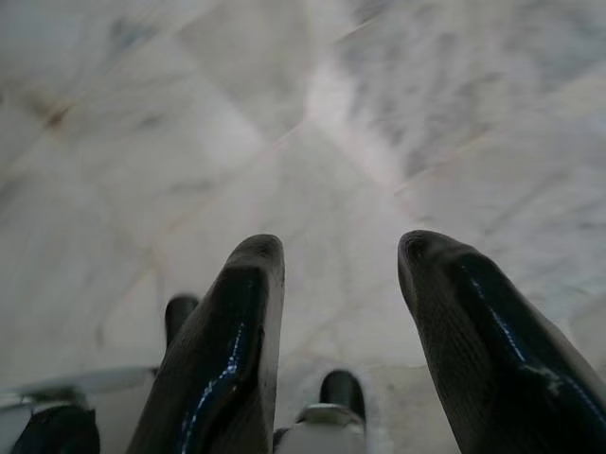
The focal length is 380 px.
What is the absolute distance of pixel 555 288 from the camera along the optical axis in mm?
626

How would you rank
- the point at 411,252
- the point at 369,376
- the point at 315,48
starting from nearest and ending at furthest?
the point at 411,252
the point at 369,376
the point at 315,48

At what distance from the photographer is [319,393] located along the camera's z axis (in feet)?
2.068

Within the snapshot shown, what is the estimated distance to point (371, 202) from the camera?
27.19 inches

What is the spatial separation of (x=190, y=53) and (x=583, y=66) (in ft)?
2.818

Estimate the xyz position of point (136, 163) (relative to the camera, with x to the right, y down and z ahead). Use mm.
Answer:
(-367, -132, 856)

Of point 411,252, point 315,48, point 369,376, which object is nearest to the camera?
point 411,252

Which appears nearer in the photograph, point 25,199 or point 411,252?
point 411,252

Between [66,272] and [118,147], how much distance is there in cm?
30.0

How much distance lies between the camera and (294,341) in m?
0.657

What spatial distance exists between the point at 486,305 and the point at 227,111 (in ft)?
2.759

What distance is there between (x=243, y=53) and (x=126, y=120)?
30.9 centimetres

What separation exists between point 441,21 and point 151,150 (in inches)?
26.97

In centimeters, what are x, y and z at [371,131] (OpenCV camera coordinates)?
(13.5, -17.1, 72.4)

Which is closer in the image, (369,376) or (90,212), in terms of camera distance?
(369,376)

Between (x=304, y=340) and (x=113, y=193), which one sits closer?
(x=304, y=340)

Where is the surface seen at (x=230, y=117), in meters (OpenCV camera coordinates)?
(-0.153, -0.228, 0.834)

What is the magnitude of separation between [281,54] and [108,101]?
16.43 inches

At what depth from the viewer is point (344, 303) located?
2.164ft

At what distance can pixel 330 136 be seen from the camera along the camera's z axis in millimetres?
744

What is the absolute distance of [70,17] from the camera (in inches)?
36.85

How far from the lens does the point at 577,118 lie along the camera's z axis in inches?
30.45

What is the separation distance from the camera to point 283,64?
832mm
